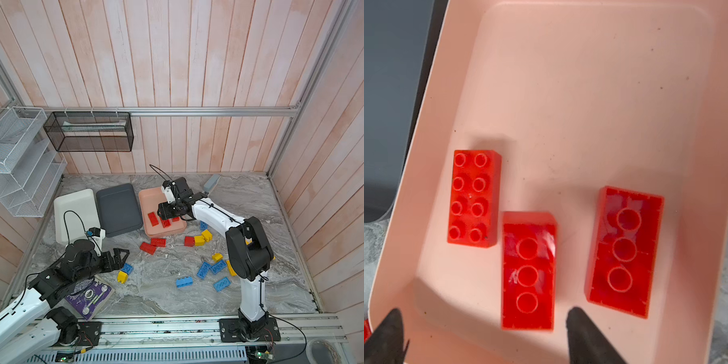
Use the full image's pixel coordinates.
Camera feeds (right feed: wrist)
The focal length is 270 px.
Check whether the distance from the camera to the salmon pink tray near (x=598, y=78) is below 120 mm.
No
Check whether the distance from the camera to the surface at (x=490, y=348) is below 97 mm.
No
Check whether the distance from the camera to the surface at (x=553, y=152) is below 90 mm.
No
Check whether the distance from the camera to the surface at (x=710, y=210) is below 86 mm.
No
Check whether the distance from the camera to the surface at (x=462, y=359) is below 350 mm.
Yes
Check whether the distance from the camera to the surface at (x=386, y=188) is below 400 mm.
Yes
